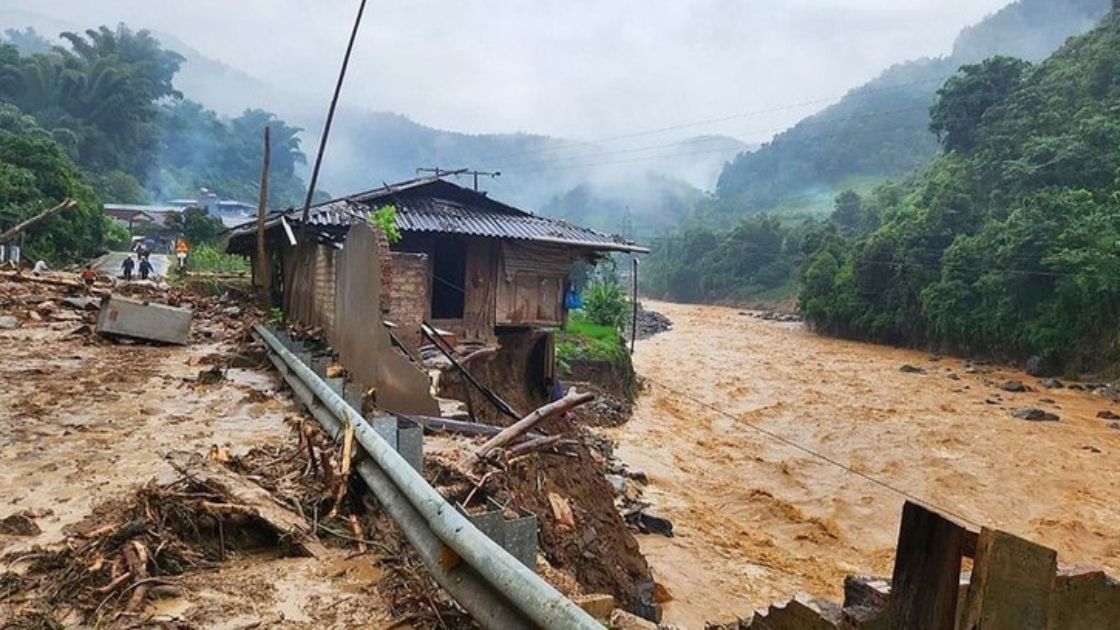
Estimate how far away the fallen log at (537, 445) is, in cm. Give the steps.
Edge pixels: (508, 451), (560, 439)
True size ≈ 38.2 cm
Size in pixels = √((560 − 508)² + (451 − 439)²) = 53 px
Focal length ≈ 700 px
Distance = focal length × true size ÷ size in pixels = 700 × 38.2 ÷ 53 = 504.5 cm
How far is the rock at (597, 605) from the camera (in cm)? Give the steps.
Edge pixels: (573, 601), (615, 602)
True size ≈ 13.2 cm
Size in pixels = √((615 − 573)² + (602 − 601)²) = 42 px
Distance = focal length × true size ÷ size in pixels = 700 × 13.2 ÷ 42 = 220.0 cm
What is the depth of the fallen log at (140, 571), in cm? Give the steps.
Edge pixels: (135, 540), (137, 610)
True size ≈ 26.0 cm
Size in pixels = √((137 − 135)² + (610 − 540)²) = 70 px
Distance = focal length × true size ÷ size in pixels = 700 × 26.0 ÷ 70 = 260.0 cm
